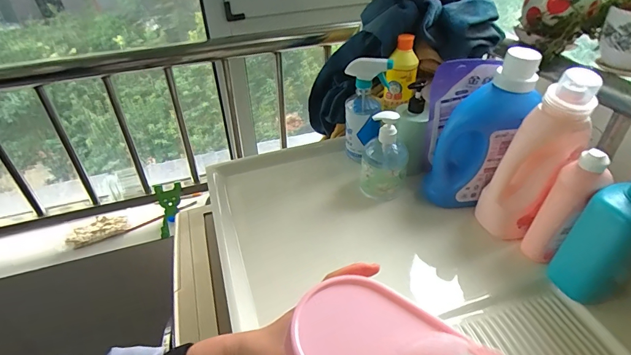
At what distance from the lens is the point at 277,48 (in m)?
0.952

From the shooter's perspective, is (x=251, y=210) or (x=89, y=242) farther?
(x=89, y=242)

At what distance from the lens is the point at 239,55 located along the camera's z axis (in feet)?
3.105

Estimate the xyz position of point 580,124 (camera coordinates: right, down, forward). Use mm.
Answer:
(367, -74, 517)

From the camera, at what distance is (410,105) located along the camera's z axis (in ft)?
2.398

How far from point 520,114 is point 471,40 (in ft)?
0.591

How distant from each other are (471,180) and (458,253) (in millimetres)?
132

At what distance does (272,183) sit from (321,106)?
27.3cm

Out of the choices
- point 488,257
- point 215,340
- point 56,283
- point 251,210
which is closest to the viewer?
point 215,340

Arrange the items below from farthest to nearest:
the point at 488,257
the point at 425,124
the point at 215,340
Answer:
the point at 425,124 → the point at 488,257 → the point at 215,340

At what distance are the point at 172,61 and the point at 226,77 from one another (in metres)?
0.144

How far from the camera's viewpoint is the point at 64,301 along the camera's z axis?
3.545ft

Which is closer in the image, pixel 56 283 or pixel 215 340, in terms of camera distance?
pixel 215 340

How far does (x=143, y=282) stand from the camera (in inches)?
44.41

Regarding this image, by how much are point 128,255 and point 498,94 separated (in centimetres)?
102.4

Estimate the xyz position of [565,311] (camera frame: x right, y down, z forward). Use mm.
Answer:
(362, 195, 541)

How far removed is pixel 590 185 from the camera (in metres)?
0.512

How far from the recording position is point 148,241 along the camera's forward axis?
1.071 m

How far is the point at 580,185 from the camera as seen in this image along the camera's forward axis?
518mm

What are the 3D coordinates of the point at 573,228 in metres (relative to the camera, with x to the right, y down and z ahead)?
(0.369, 0.072, 0.533)

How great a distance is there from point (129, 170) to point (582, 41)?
3.892ft

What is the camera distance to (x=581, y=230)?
519 mm

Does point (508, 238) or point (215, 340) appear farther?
point (508, 238)
